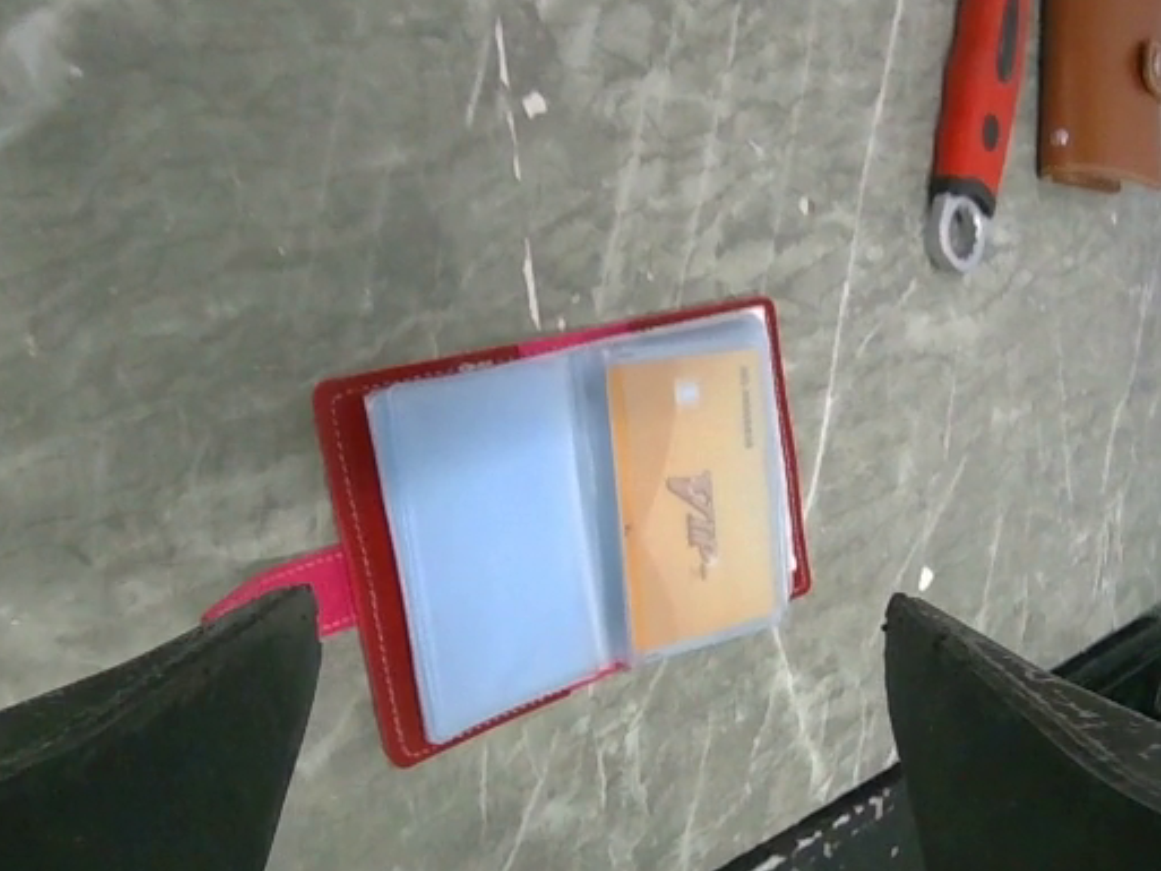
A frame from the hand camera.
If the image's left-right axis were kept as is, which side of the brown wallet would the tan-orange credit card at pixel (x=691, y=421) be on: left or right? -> left
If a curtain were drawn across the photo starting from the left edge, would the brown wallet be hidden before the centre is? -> no
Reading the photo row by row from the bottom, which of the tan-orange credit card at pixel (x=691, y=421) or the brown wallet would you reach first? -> the tan-orange credit card
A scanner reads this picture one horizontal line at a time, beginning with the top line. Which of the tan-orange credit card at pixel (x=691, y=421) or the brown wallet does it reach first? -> the brown wallet
